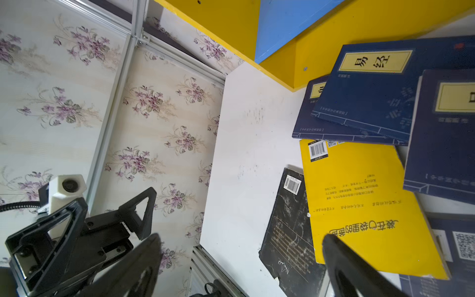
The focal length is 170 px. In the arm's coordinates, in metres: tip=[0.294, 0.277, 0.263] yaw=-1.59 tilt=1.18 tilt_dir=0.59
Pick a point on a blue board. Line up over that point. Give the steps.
Blue board: pixel (286, 16)
Going straight down, the gripper lands at: (378, 227)
Error right in the picture ≈ -0.016 m
Error up in the picture ≈ 0.314 m
Picture right, in the arm's axes = (cos(yaw), sin(yaw)) = (cos(-1.59), sin(-1.59)) = (-0.019, -1.000)
Picture up, in the arm's axes = (-sin(yaw), cos(yaw)) = (1.000, -0.019)
Move = error right × picture right + error up × picture up = -0.016 × (-0.019, -1.000) + 0.314 × (1.000, -0.019) = (0.314, 0.010) m
New position = tip + move = (0.294, 0.277) + (0.314, 0.010) = (0.608, 0.287) m
Distance to move = √(0.314² + 0.010²) = 0.314 m
Lined up to begin with (within 0.02 m)? 0.314 ≥ 0.02, so no
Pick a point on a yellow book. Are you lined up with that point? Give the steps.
Yellow book: pixel (362, 207)
Going straight down, the gripper lands at: (378, 227)
Error right in the picture ≈ -0.014 m
Error up in the picture ≈ 0.025 m
Picture right, in the arm's axes = (cos(yaw), sin(yaw)) = (cos(-1.59), sin(-1.59)) = (-0.019, -1.000)
Picture up, in the arm's axes = (-sin(yaw), cos(yaw)) = (1.000, -0.019)
Move = error right × picture right + error up × picture up = -0.014 × (-0.019, -1.000) + 0.025 × (1.000, -0.019) = (0.025, 0.014) m
New position = tip + move = (0.294, 0.277) + (0.025, 0.014) = (0.319, 0.291) m
Distance to move = √(0.025² + 0.014²) = 0.029 m
Lined up (within 0.02 m)? 0.029 ≥ 0.02, so no
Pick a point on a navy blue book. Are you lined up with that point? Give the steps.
Navy blue book: pixel (367, 99)
Going straight down, the gripper lands at: (378, 227)
Error right in the picture ≈ 0.031 m (measured parallel to the ground, though from here the point appears left of the landing spot)
Error up in the picture ≈ 0.172 m
Picture right, in the arm's axes = (cos(yaw), sin(yaw)) = (cos(-1.59), sin(-1.59)) = (-0.019, -1.000)
Picture up, in the arm's axes = (-sin(yaw), cos(yaw)) = (1.000, -0.019)
Move = error right × picture right + error up × picture up = 0.031 × (-0.019, -1.000) + 0.172 × (1.000, -0.019) = (0.171, -0.034) m
New position = tip + move = (0.294, 0.277) + (0.171, -0.034) = (0.465, 0.243) m
Distance to move = √(0.171² + (-0.034)²) = 0.174 m
Lined up (within 0.02 m)? 0.174 ≥ 0.02, so no
